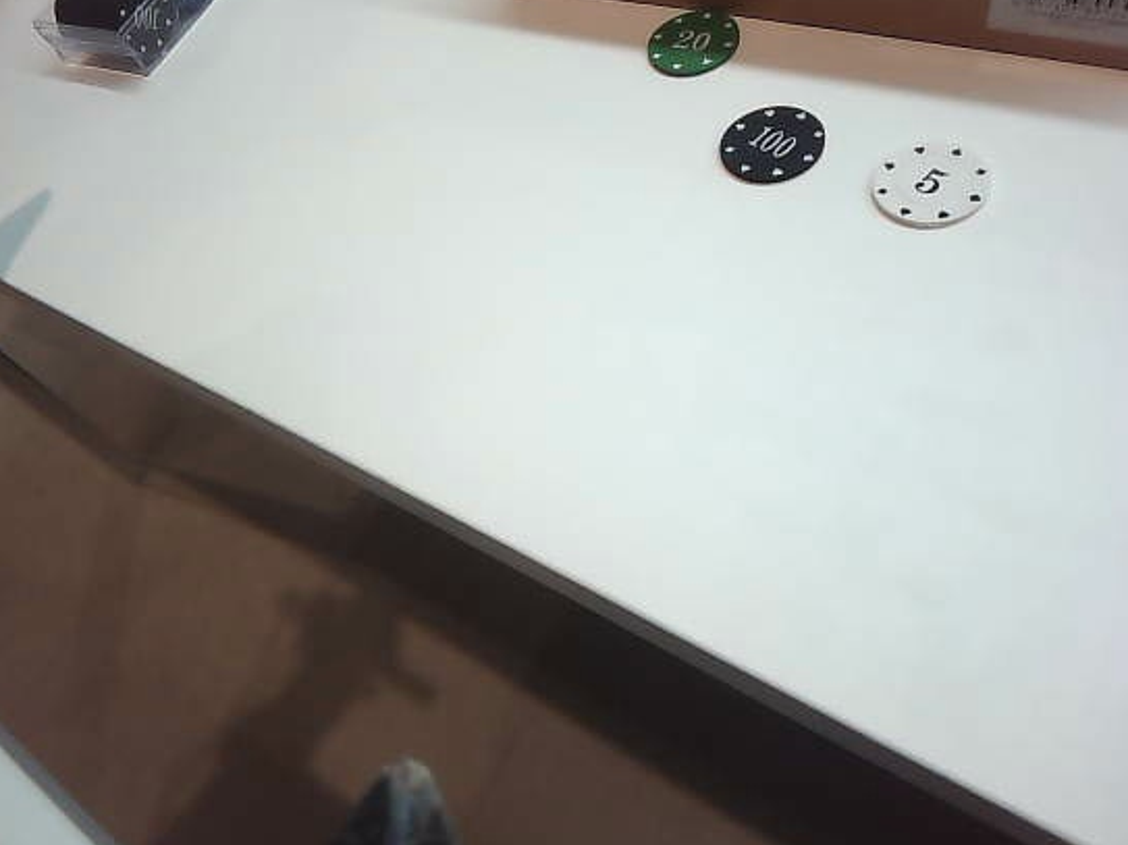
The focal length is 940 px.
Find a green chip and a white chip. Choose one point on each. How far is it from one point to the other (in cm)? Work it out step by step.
Green chip: at (690, 44), depth ≈ 40.5 cm
White chip: at (933, 183), depth ≈ 33.3 cm
Offset in the image plane ≈ 10.4 cm
Depth offset = 40.5 - 33.3 = 7.2 cm
Straight-line distance = √(offset in the image plane² + depth offset²) = √(10.4² + 7.2²) = 12.6 cm
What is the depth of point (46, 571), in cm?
122.8
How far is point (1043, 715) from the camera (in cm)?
24.1
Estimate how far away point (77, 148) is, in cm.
49.7
